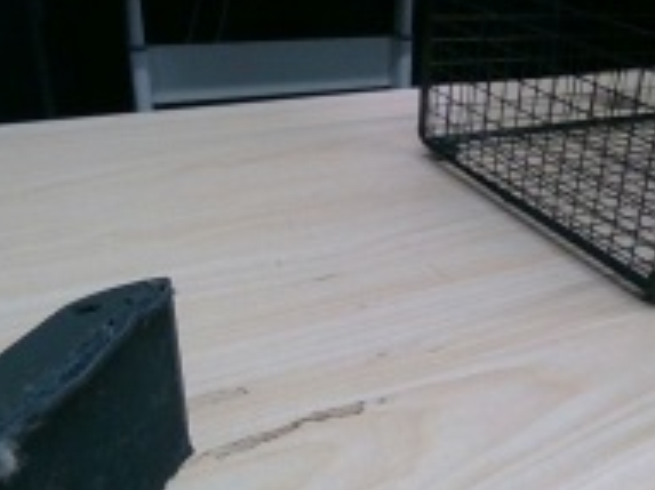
pixel x=426, y=255 range from camera (mm):
324
less depth (pixel x=618, y=454 vs pixel x=200, y=323):
pixel x=618, y=454
farther target (pixel x=522, y=166, pixel x=372, y=337):
pixel x=522, y=166
pixel x=522, y=395 depth from viewpoint (mm):
232
distance between pixel x=618, y=454 and pixel x=200, y=323 (mm):
150
pixel x=581, y=440 depth value (mm):
211
measured distance pixel x=581, y=440 to pixel x=522, y=395 (mm):
26
